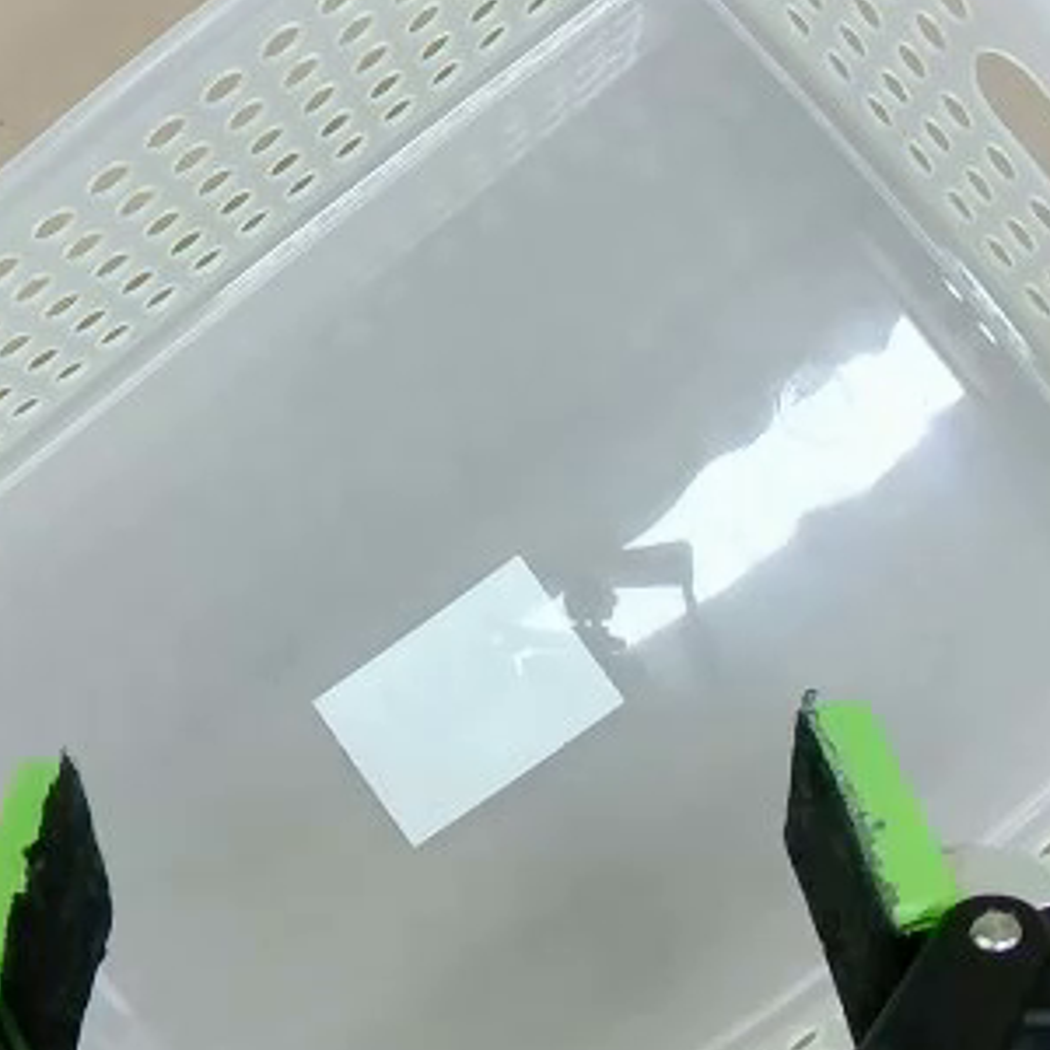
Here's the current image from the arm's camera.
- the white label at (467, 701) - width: 5.1 centimeters
